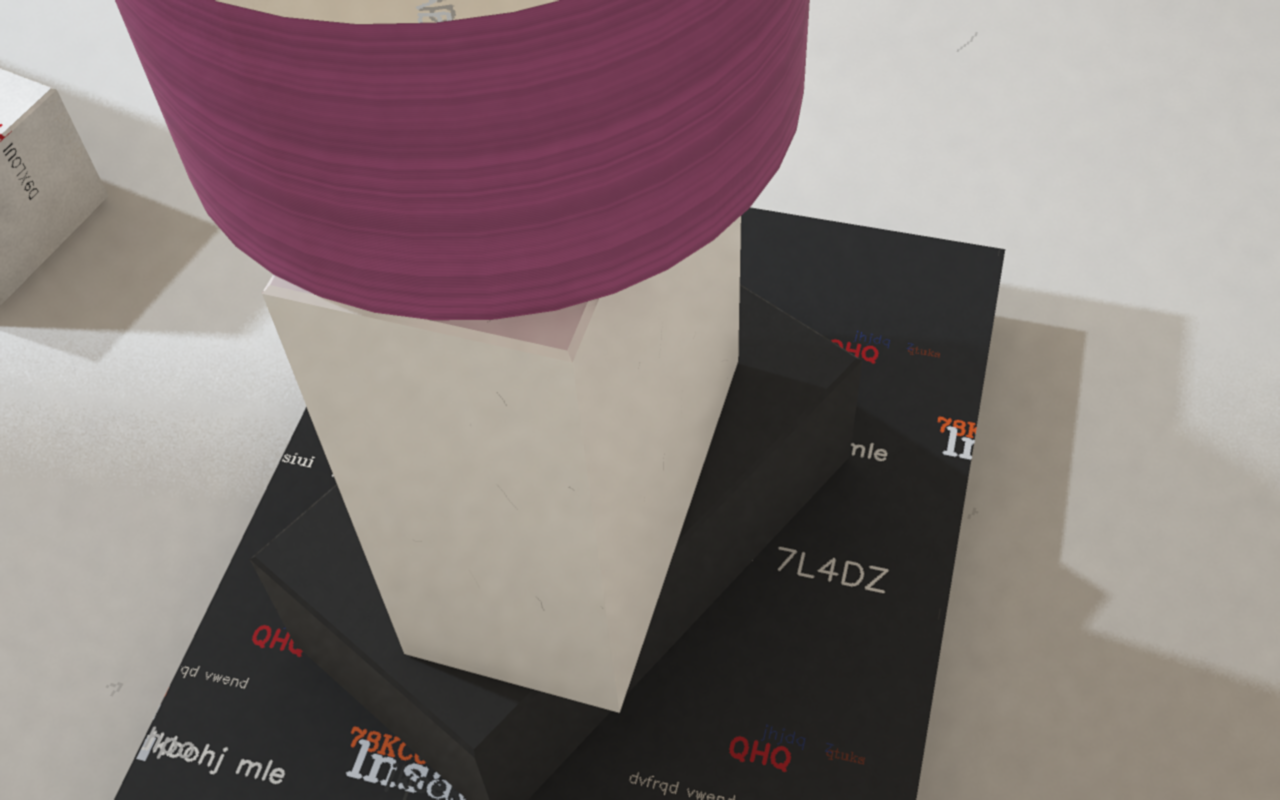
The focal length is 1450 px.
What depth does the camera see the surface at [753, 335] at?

About 10.5 inches.

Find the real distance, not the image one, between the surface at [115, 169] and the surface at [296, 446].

About 5.0 inches.

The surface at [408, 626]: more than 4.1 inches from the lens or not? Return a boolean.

True

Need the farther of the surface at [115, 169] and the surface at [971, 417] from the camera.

The surface at [115, 169].

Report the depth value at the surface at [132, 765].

About 10.3 inches.

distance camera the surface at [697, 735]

About 10.2 inches.

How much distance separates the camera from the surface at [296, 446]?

About 11.8 inches.

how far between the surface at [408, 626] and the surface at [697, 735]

About 2.5 inches.

